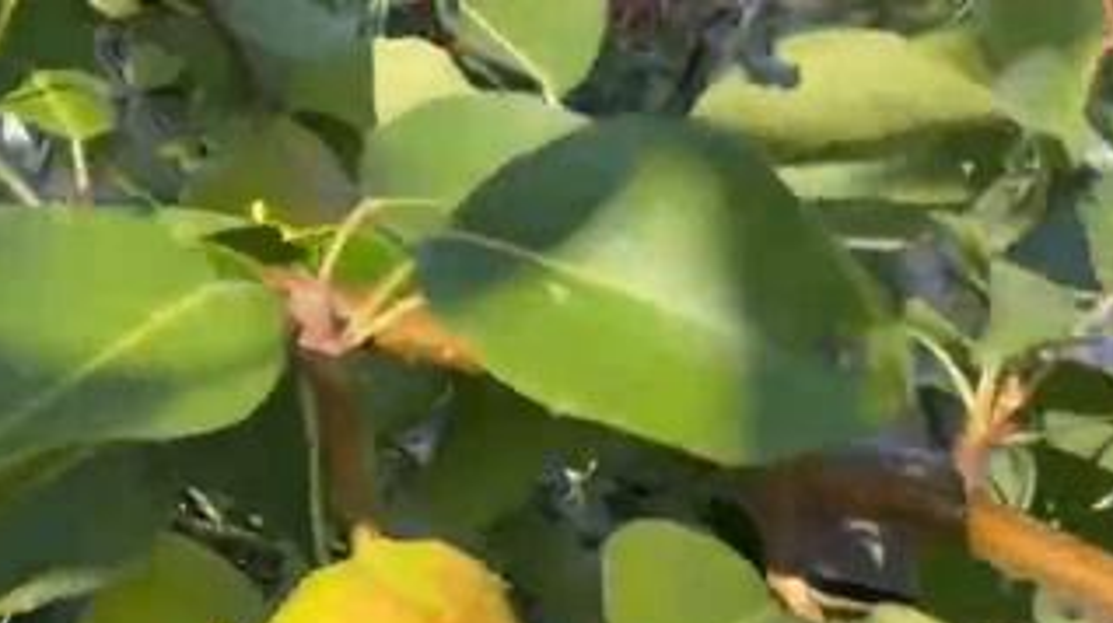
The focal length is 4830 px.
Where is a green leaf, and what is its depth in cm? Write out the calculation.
Position in the image: (666, 295)
Opposite edges: (456, 218), (904, 379)
Size in the image = sqrt((904 - 456)^2 + (379 - 218)^2) = 476 px
Actual size: about 7.9 cm
Depth = focal length * actual size / size in the image = 4830 * 7.9 / 476 = 80.2 cm
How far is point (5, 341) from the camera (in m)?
0.77
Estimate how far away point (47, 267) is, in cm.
78.2
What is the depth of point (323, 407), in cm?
84.2
